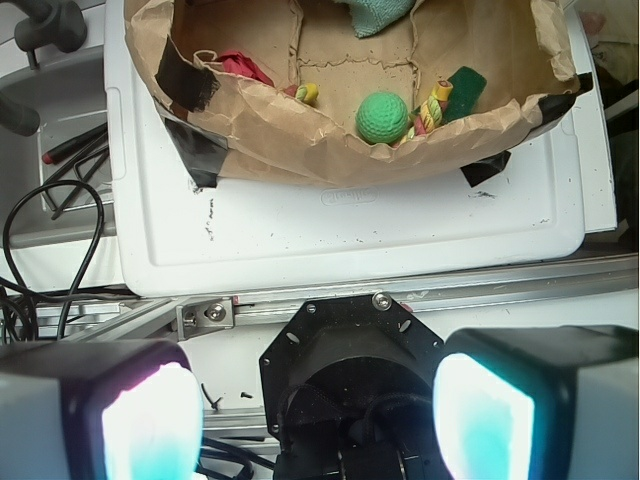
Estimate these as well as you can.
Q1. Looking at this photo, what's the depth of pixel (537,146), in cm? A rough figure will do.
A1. 29 centimeters

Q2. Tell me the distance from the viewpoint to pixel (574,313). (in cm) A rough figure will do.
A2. 29 centimeters

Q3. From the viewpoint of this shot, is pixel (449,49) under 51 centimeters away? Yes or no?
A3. Yes

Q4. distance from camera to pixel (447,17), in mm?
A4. 255 millimeters

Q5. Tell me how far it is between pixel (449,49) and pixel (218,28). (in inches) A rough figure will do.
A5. 8 inches

